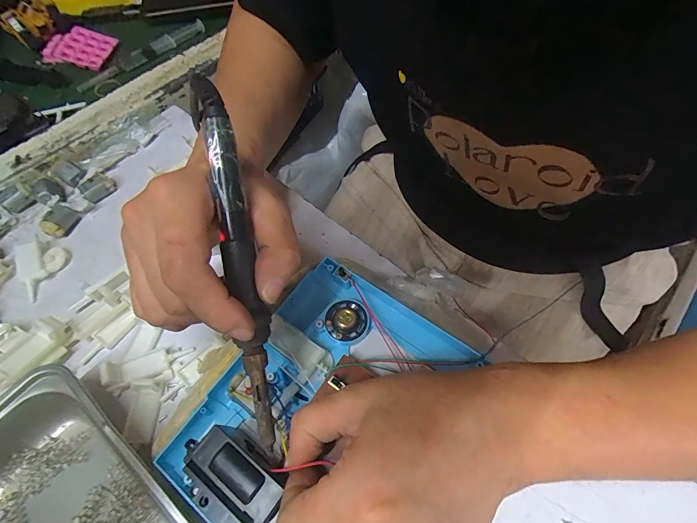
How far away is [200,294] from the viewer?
0.155 meters

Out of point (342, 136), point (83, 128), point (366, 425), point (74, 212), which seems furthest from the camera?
point (342, 136)

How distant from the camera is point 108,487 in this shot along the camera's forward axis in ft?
0.750

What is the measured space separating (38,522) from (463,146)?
0.349 m

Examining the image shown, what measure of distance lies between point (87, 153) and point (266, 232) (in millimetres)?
312

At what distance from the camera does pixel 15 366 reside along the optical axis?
0.828 ft

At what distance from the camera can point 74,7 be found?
1.602 feet

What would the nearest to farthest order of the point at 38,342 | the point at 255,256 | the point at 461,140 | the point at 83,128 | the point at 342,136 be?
1. the point at 255,256
2. the point at 461,140
3. the point at 38,342
4. the point at 83,128
5. the point at 342,136

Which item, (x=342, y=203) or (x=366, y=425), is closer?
(x=366, y=425)

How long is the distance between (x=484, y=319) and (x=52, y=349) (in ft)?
1.214

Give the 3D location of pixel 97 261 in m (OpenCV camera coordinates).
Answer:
(-0.225, 0.000, 0.326)

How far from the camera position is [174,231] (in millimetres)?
156

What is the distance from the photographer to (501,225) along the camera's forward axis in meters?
0.364

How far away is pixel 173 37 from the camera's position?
0.463m

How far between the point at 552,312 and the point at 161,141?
17.33 inches

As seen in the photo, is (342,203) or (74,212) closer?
(74,212)

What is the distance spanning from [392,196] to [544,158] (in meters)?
0.211

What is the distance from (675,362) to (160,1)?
0.700m

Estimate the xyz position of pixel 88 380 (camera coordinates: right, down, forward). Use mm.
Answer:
(-196, 90, 274)

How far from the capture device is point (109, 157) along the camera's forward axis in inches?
14.84

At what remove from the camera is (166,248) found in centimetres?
15.3

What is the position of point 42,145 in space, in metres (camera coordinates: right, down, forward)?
(-0.310, -0.117, 0.367)
